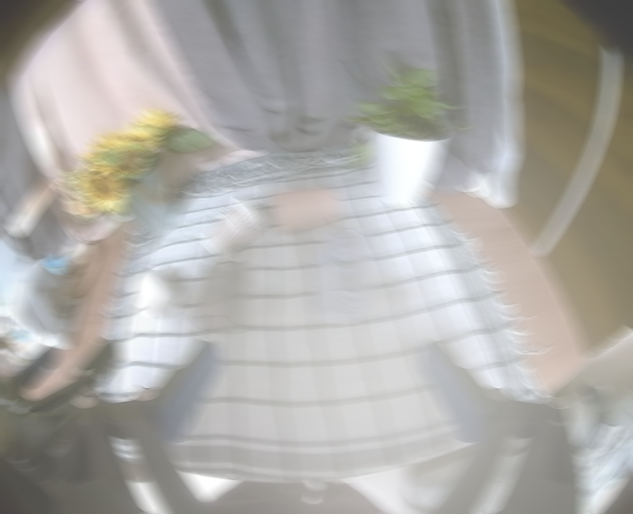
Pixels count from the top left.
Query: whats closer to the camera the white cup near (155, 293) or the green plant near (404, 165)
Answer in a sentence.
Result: Looking at the white cup near (155, 293) and the green plant near (404, 165), what sits nearer the lens is the white cup.
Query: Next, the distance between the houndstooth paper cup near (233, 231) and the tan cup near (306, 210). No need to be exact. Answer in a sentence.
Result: Going straight from the houndstooth paper cup near (233, 231) to the tan cup near (306, 210) covers 5 inches.
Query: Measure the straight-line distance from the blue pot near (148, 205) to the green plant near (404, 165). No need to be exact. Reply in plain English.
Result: Straight-line distance, the blue pot near (148, 205) to the green plant near (404, 165): 20 inches.
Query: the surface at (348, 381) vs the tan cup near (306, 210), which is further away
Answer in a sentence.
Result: Between the surface at (348, 381) and the tan cup near (306, 210), the object deeper in the scene is the tan cup near (306, 210).
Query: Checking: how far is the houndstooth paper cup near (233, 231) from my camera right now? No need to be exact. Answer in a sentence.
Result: The houndstooth paper cup near (233, 231) appears at a camera distance of 15 inches.
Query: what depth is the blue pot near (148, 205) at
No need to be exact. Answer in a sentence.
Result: The blue pot near (148, 205) sits 16 inches from the camera.
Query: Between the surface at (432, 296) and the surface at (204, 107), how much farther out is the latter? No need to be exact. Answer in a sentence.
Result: From the viewpoint, the surface at (204, 107) is farther than the surface at (432, 296) by approximately 4 inches.
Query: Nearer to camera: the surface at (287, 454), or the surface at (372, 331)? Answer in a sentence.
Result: In the comparison between the surface at (287, 454) and the surface at (372, 331), the closer to the camera is the surface at (287, 454).
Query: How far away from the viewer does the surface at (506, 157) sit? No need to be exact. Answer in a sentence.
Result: The surface at (506, 157) is at a depth of 15 inches.
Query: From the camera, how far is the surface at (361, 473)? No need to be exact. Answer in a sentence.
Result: The distance from the camera to the surface at (361, 473) comes out to 8 inches.
